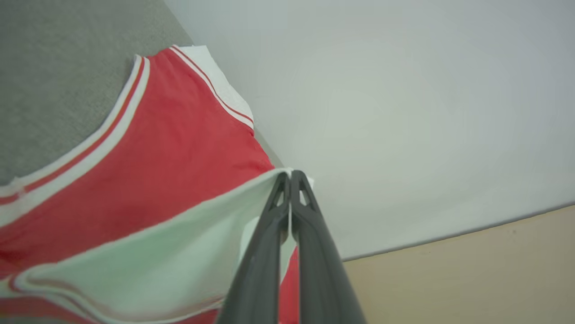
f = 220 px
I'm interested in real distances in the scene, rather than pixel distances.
point 487,88 distance from point 408,155 - 11.4 inches
depth of point 487,88 - 23.5 inches
depth reading for point 386,126 - 26.6 inches
